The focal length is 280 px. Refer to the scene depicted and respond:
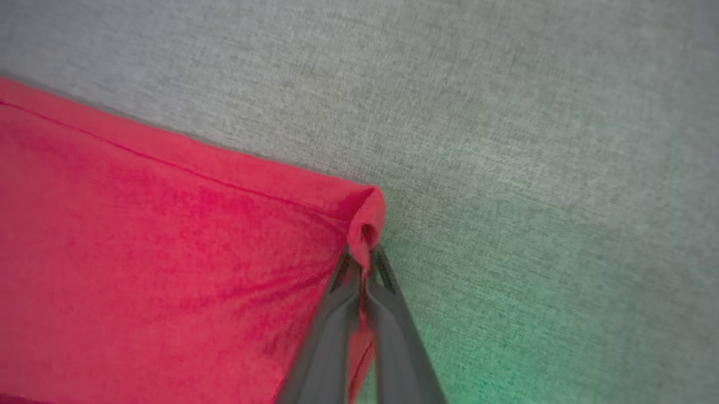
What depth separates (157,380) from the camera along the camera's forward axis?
0.319 feet

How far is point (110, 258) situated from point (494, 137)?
0.473 ft

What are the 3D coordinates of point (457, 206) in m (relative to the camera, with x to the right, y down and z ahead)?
(0.033, 0.002, 0.093)

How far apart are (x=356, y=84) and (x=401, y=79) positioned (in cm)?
1.6

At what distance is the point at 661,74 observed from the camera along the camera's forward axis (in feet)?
0.30

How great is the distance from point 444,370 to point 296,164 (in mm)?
86

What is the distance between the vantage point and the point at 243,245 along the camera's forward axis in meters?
0.10

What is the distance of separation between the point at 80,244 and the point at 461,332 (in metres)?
0.14

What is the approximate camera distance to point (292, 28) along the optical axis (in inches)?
4.05

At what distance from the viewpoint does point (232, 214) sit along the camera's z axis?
0.315 feet

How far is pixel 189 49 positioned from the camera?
10.6cm

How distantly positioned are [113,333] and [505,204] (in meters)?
0.15

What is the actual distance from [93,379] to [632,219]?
0.655ft

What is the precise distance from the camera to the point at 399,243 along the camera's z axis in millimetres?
94

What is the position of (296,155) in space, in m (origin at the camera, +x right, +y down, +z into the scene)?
(-0.022, -0.016, 0.098)

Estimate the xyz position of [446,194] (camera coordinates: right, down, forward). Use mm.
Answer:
(30, -2, 93)

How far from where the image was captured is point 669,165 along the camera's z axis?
0.288 feet

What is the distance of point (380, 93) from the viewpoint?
0.10 m
